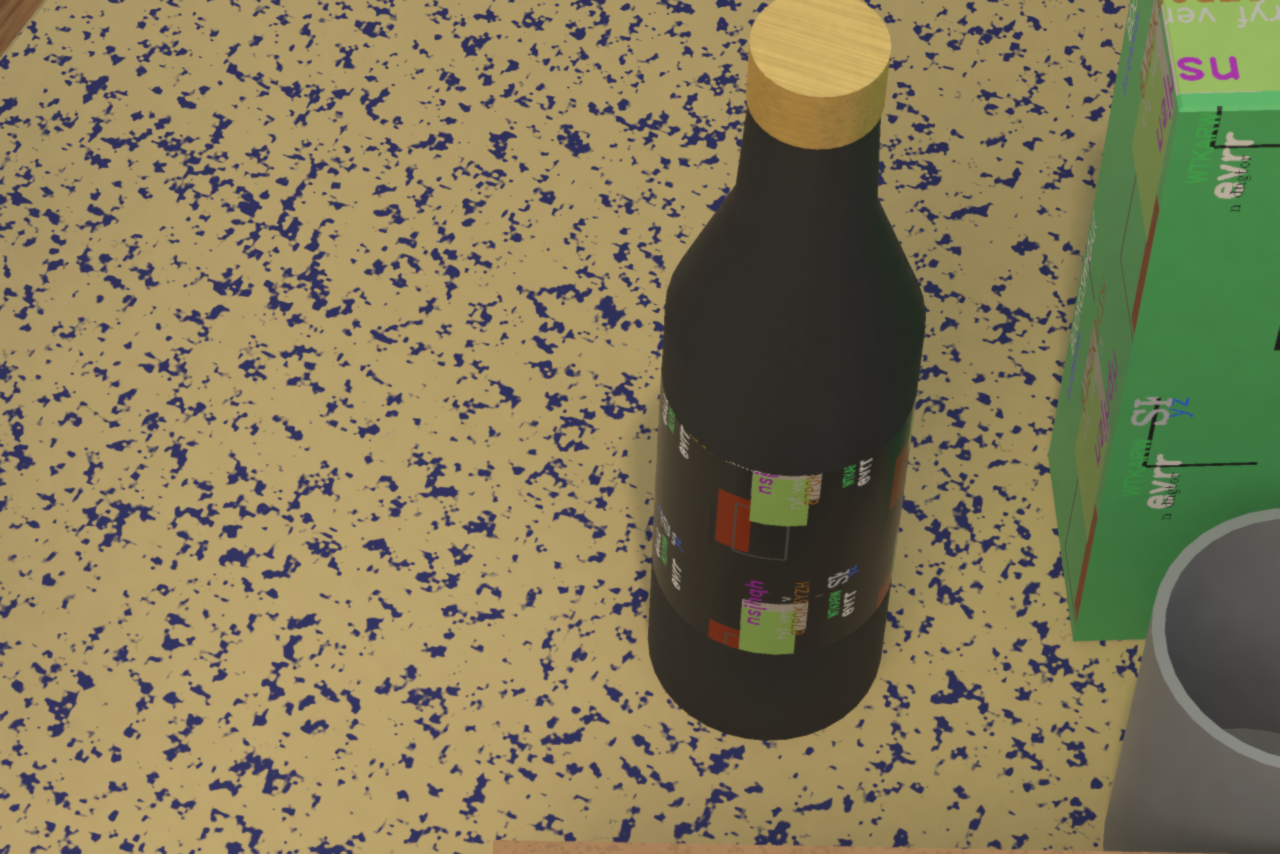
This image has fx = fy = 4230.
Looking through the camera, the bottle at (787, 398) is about 94.9 cm away.
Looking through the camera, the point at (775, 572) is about 100.2 cm away.
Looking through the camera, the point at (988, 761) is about 106.1 cm away.
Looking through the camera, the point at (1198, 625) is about 101.6 cm away.
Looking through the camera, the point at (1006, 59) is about 119.8 cm away.
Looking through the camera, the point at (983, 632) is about 108.4 cm away.
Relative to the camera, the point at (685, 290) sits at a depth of 95.7 cm.
